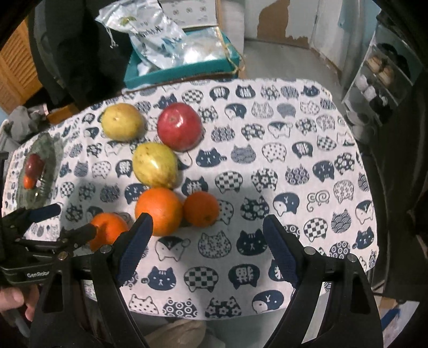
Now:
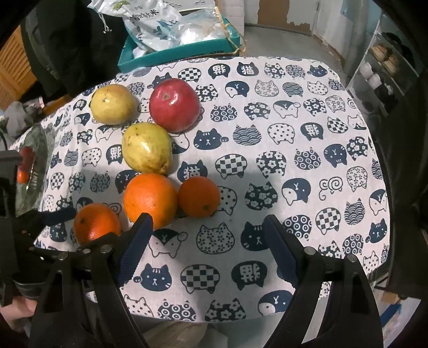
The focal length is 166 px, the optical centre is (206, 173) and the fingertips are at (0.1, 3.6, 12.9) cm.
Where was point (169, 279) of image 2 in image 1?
[174, 279]
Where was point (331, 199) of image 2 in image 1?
[319, 211]
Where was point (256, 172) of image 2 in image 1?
[251, 187]
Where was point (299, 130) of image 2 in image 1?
[290, 149]
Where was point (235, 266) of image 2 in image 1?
[232, 268]
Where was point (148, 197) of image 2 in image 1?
[156, 209]
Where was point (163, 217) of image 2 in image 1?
[169, 226]
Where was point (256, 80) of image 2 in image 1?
[253, 103]
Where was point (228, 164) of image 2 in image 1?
[226, 180]
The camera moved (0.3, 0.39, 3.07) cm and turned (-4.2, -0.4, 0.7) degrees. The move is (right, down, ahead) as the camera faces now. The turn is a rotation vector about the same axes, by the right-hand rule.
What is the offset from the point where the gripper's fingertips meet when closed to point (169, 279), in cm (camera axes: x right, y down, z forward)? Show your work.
In image 1: (174, 279)
Lens distortion: too large to triangulate
Depth ≈ 15.0 cm
Right of the camera ≈ -4.0 cm
Down from the camera ≈ 11.5 cm
Offset = (right, down, depth) − fingertips = (-4.0, 11.5, 15.0) − (0.1, 3.6, 12.9) = (-4.1, 7.9, 2.1) cm
Would the fingertips close on that exact spot? no
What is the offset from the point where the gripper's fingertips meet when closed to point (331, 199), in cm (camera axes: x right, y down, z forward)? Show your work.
In image 1: (319, 211)
Lens distortion: too large to triangulate
Depth ≈ 17.1 cm
Right of the camera ≈ 16.6 cm
Down from the camera ≈ 3.5 cm
Offset = (right, down, depth) − fingertips = (16.6, 3.5, 17.1) − (0.1, 3.6, 12.9) = (16.5, -0.1, 4.2) cm
Would the fingertips close on that exact spot? no
